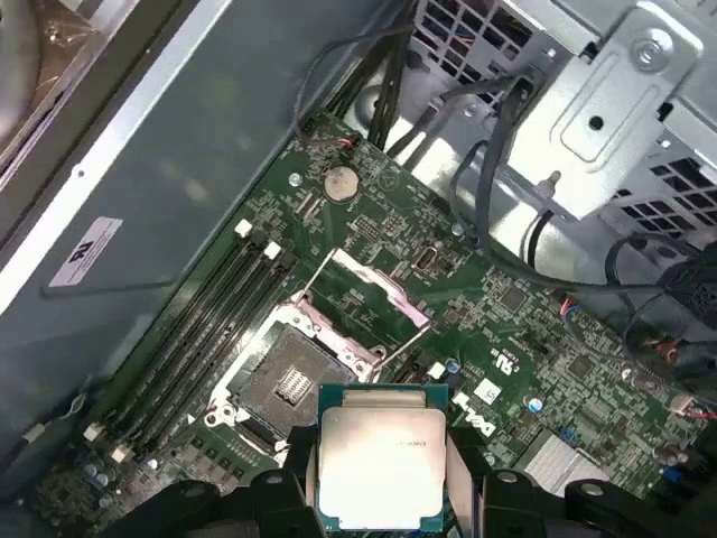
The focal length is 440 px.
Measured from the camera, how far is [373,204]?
26.8cm

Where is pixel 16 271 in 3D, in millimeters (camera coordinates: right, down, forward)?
(-93, -1, 118)

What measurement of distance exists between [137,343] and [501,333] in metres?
0.225

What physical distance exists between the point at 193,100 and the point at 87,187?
4.4cm

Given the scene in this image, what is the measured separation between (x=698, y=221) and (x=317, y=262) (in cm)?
20.8

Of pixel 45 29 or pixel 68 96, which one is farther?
pixel 45 29

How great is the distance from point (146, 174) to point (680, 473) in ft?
1.085

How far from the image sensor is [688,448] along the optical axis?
27.0cm

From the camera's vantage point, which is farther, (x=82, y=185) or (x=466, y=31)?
(x=466, y=31)

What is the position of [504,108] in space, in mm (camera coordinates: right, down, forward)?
(65, -74, 197)

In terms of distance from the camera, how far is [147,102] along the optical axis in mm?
117

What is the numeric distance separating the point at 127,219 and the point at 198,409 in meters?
0.149

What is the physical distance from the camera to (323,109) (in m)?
0.266

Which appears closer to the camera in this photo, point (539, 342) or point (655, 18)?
point (655, 18)

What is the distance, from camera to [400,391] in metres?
0.153

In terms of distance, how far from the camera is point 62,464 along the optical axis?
274mm

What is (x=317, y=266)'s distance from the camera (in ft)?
0.883

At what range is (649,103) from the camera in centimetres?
18.3

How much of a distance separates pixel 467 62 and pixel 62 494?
1.172 feet

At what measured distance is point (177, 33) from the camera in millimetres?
117

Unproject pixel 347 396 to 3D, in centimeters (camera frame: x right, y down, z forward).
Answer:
(-0.4, 4.1, 14.9)

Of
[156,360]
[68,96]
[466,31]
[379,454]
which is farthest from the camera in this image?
[156,360]

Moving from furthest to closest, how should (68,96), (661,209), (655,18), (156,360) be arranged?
(156,360) > (661,209) > (655,18) > (68,96)
